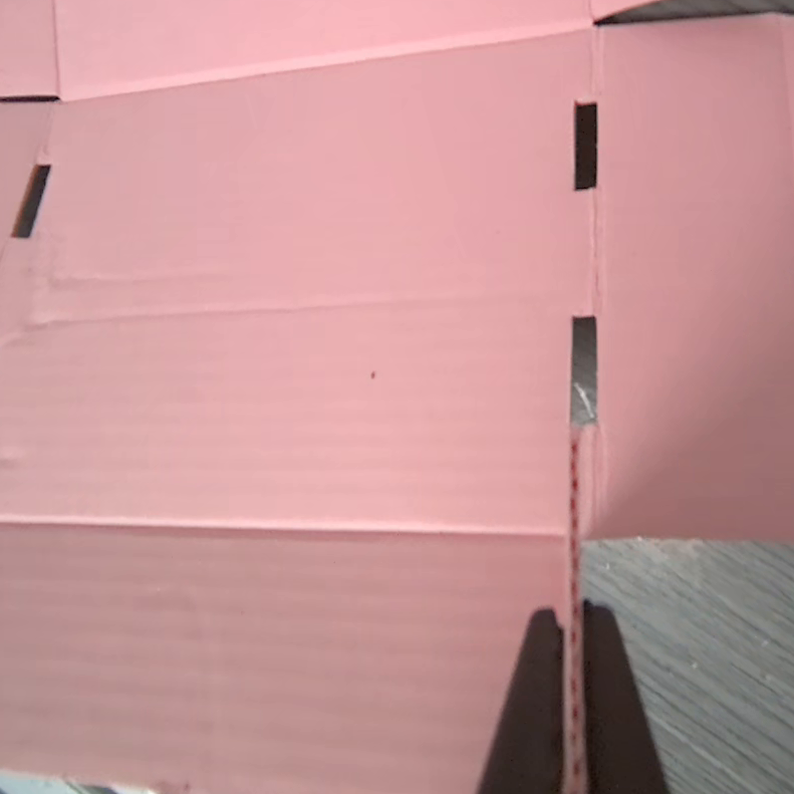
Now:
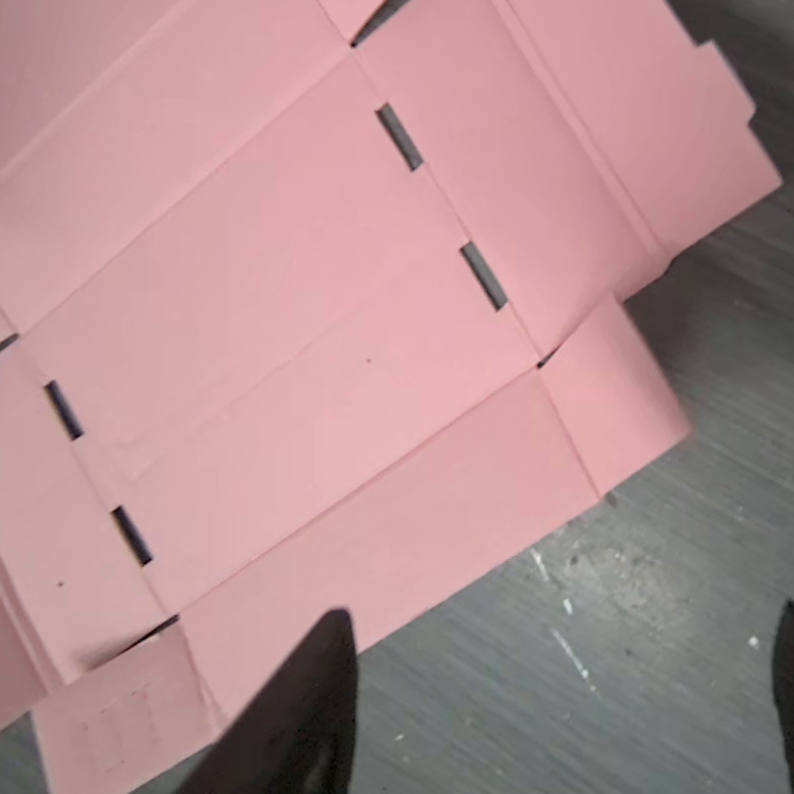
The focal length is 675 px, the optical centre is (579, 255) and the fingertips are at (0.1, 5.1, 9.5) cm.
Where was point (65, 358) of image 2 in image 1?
[77, 152]
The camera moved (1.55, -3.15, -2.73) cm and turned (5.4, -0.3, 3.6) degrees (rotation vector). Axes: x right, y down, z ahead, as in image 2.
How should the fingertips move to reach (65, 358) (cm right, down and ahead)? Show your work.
In image 1: (77, 152)
Lens distortion: small, but non-square pixels can throw off triangulation
Depth: about 21.8 cm
Right of the camera: about -16.6 cm
Down from the camera: about 3.1 cm
From the fingertips = (right, down, depth) - fingertips = (-16.6, 3.1, 21.8) - (0.1, 5.1, 9.5) = (-16.7, -2.0, 12.3) cm
If I closed now, would that point be between the fingertips? no
